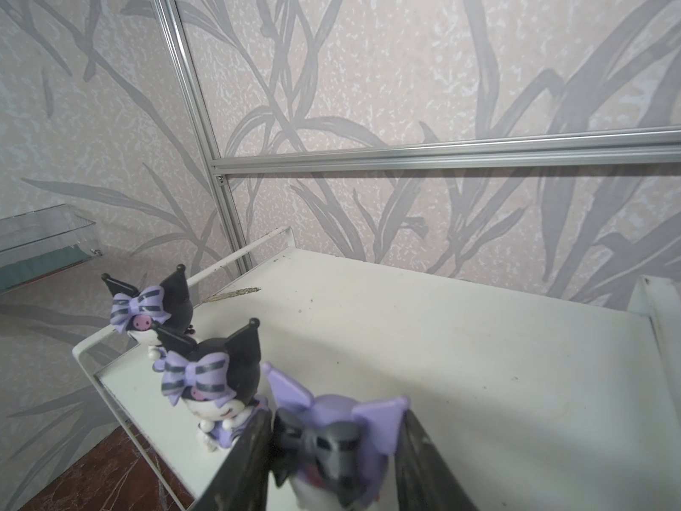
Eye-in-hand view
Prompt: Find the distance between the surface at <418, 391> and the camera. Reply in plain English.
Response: The estimated depth of the surface at <418, 391> from the camera is 149 mm.

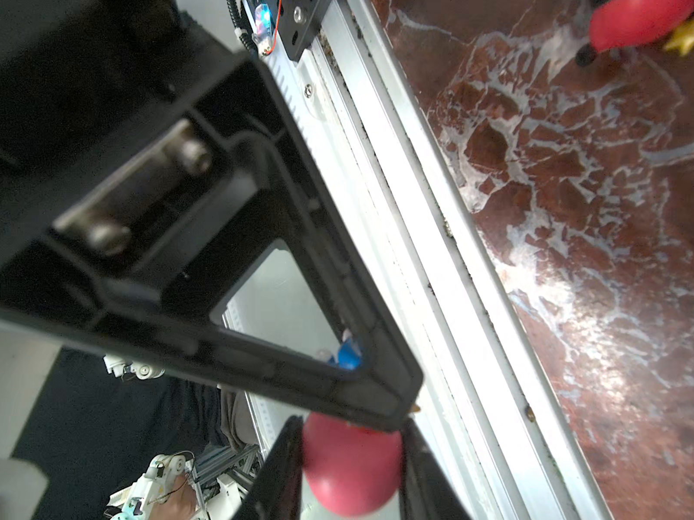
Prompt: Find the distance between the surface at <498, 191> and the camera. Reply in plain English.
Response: The estimated depth of the surface at <498, 191> from the camera is 155 mm.

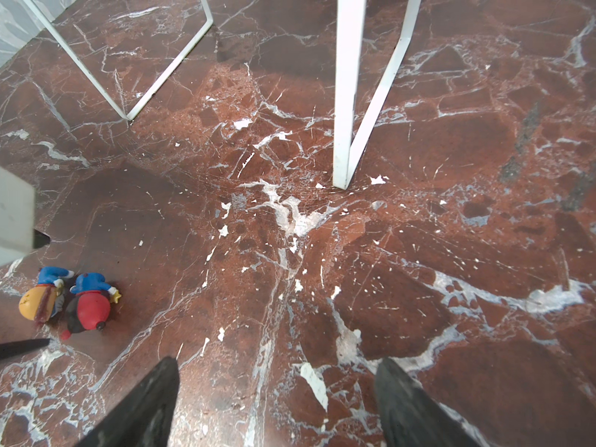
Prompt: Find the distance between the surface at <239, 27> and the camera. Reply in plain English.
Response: The estimated depth of the surface at <239, 27> from the camera is 364 mm.

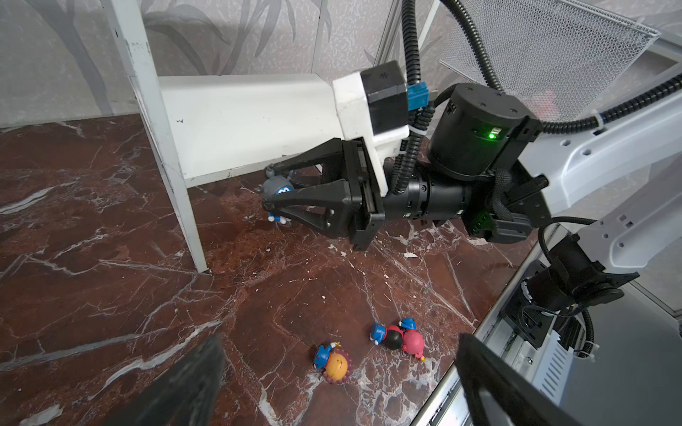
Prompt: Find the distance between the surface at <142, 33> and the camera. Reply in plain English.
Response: The estimated depth of the surface at <142, 33> from the camera is 146 mm.

